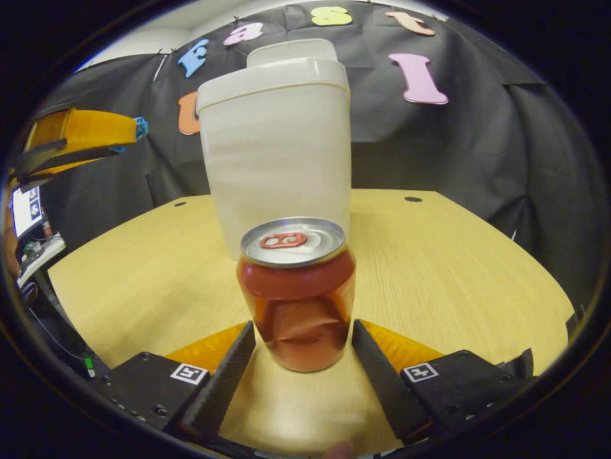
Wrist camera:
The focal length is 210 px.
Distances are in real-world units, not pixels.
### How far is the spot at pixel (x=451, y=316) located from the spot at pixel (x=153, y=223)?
~76.4 cm

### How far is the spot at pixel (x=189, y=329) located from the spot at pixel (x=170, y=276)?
~13.0 cm

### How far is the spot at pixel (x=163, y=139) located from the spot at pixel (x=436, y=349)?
~126.9 cm

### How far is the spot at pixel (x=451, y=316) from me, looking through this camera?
~14.5 cm

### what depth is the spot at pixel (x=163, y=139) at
~77.6 cm

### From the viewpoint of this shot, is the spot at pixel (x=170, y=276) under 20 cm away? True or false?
False

